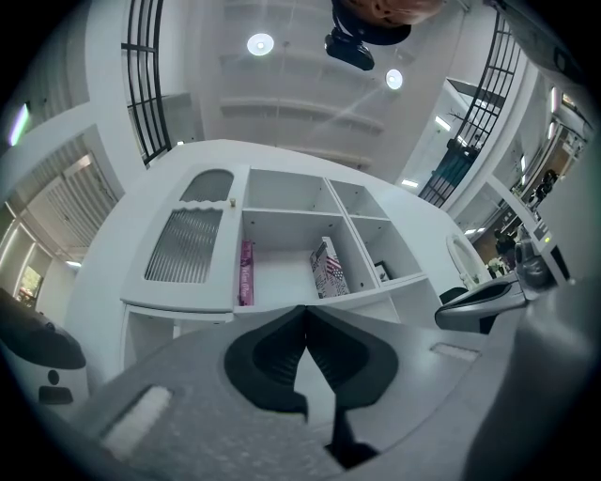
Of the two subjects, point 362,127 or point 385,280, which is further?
point 362,127

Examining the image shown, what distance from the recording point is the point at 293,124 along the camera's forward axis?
10.979 feet

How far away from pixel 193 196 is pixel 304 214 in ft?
1.361

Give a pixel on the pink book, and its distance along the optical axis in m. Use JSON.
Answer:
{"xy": [247, 273], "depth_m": 0.407}

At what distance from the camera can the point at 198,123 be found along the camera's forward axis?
220.4 centimetres

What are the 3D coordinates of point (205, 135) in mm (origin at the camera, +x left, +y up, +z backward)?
(2237, 2371, -2476)

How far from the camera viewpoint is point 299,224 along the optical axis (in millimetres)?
552

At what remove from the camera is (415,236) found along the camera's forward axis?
1038 millimetres

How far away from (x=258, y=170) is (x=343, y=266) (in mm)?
603

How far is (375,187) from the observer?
4.820 ft

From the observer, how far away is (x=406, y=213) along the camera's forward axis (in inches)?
49.11

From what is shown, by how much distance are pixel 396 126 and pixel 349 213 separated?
450.5cm

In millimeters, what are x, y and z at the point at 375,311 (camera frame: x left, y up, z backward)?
(-342, -344, -575)

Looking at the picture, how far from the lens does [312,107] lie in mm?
3020

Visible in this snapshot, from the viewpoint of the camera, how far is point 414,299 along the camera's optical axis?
0.507 m

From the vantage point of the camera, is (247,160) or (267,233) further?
(247,160)

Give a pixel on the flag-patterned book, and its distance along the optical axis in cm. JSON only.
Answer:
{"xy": [329, 269], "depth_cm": 50.5}

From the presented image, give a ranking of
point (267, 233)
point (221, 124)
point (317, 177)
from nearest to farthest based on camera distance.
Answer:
point (267, 233) < point (317, 177) < point (221, 124)

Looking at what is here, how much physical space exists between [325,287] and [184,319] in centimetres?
45.5
